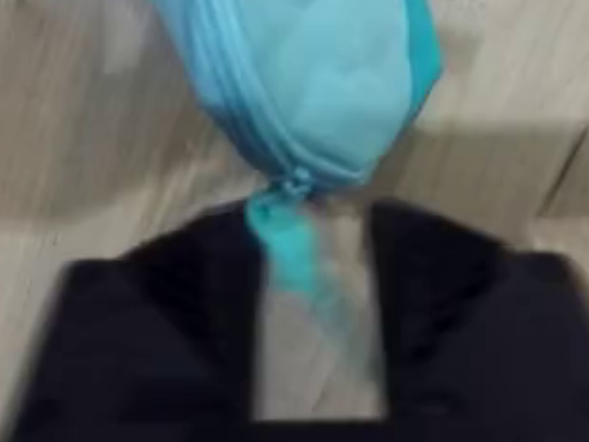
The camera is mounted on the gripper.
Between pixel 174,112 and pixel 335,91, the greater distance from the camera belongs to pixel 174,112.
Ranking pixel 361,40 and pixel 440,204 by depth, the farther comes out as pixel 440,204.
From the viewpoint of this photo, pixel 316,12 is 195 millimetres away.
